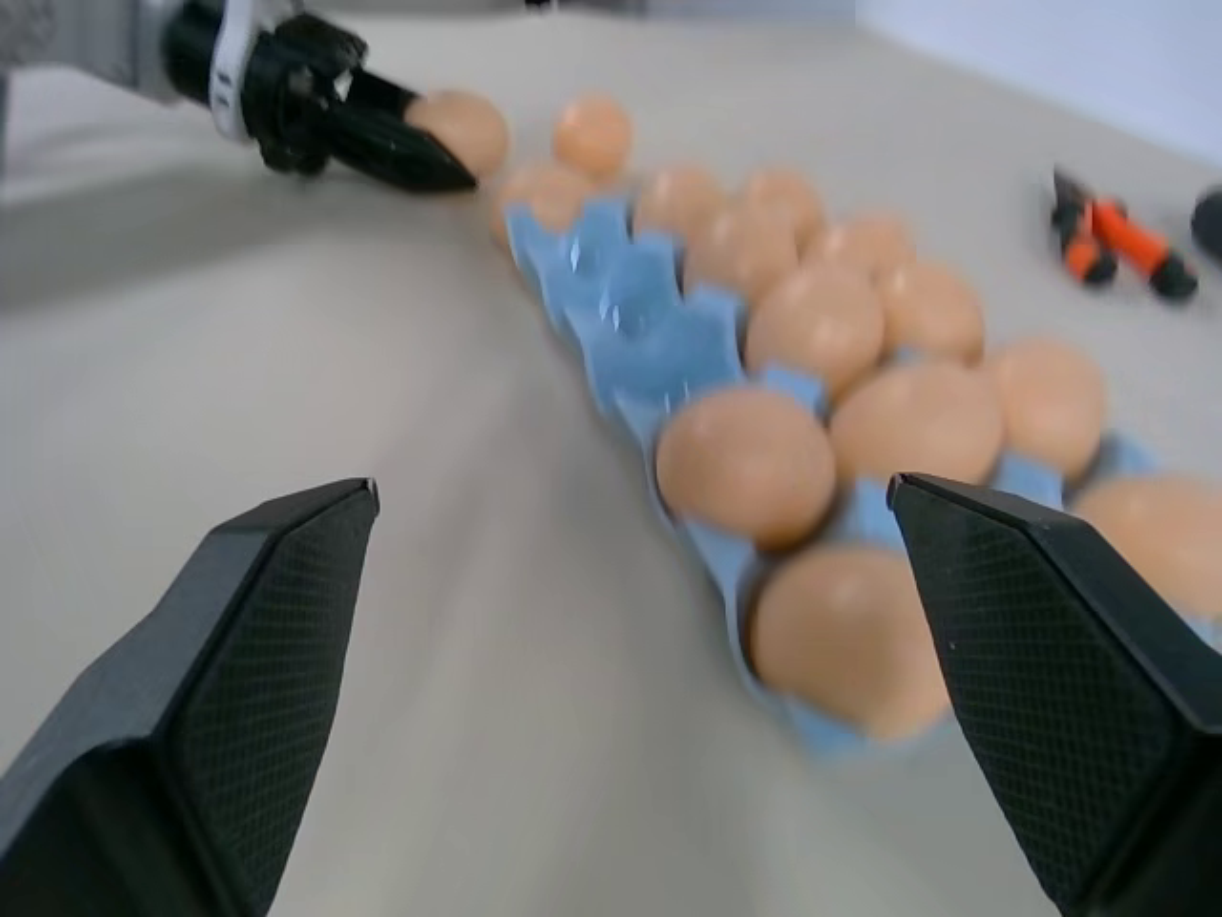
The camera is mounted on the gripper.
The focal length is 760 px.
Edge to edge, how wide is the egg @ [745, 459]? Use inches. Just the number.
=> 1.8
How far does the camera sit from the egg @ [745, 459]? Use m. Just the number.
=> 0.182
